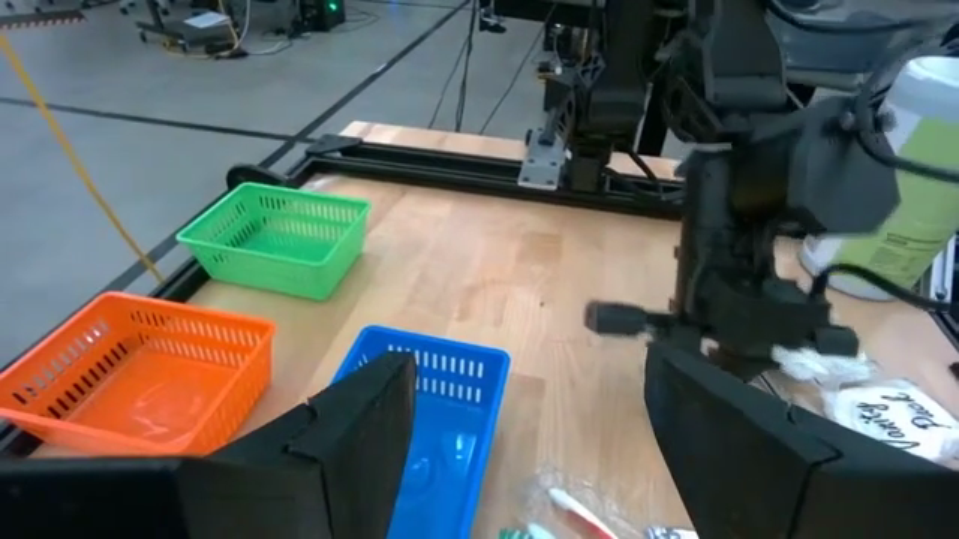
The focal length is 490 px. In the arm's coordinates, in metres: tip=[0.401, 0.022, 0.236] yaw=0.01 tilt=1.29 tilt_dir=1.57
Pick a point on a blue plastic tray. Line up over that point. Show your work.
Blue plastic tray: pixel (460, 369)
Going straight down, the gripper lands: below the image
Error right in the image ≈ -0.020 m
Error up in the image ≈ 0.175 m
Image right, in the arm's axes = (cos(yaw), sin(yaw)) = (cos(0.01), sin(0.01)) = (1.000, 0.010)
Image up, in the arm's axes = (-sin(yaw), cos(yaw)) = (-0.010, 1.000)
Move = error right × image right + error up × image up = -0.020 × (1.000, 0.010) + 0.175 × (-0.010, 1.000) = (-0.022, 0.175) m
New position = tip + move = (0.401, 0.022) + (-0.022, 0.175) = (0.379, 0.197) m
Length of the move = √((-0.022)² + 0.175²) = 0.176 m
Lined up already (within 0.02 m)? 0.176 ≥ 0.02, so no
